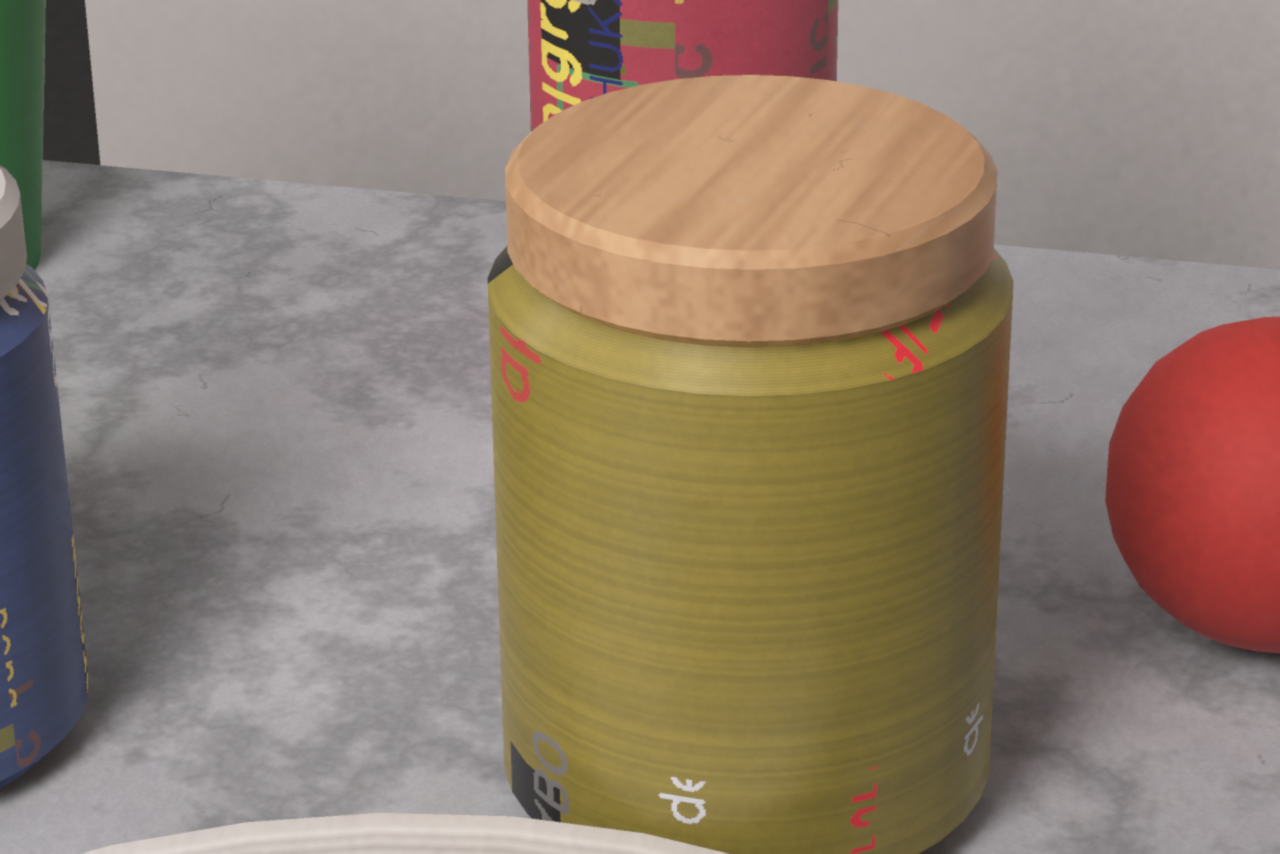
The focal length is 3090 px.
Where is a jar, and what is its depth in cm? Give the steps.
Location: (750, 465)
Edges: (494, 464), (1004, 464)
Span in the image = 1004 - 494 = 510 px
True span ~ 7.7 cm
Depth = focal length * true span / span in the image = 3090 * 7.7 / 510 = 46.7 cm
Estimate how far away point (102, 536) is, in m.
0.587
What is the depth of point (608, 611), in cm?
45.8
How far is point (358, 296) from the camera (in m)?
0.684
